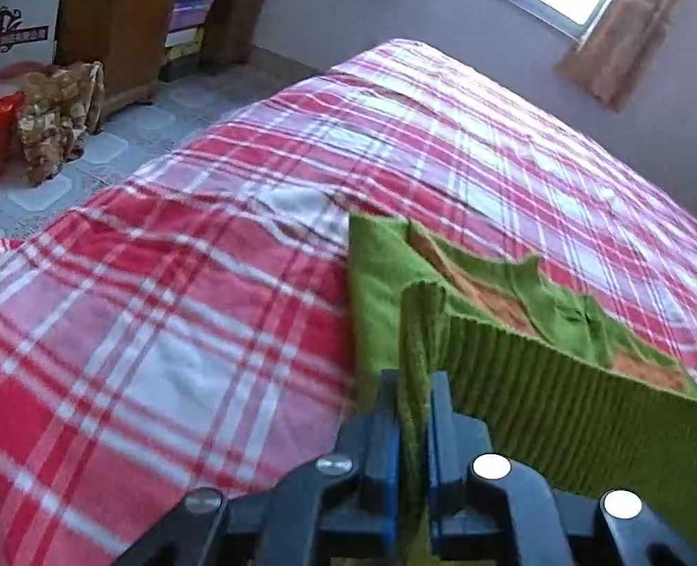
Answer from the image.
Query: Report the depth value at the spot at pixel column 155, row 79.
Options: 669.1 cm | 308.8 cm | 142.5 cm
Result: 142.5 cm
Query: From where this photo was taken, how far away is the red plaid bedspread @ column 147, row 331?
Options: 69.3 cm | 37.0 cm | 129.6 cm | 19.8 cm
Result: 19.8 cm
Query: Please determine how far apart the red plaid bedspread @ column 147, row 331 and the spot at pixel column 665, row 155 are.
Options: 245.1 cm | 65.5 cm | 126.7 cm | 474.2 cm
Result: 245.1 cm
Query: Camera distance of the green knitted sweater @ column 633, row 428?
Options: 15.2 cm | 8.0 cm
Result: 15.2 cm
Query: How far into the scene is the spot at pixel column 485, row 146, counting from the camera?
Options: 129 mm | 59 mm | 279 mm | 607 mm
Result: 607 mm
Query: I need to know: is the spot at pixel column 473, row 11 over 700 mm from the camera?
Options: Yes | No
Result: Yes
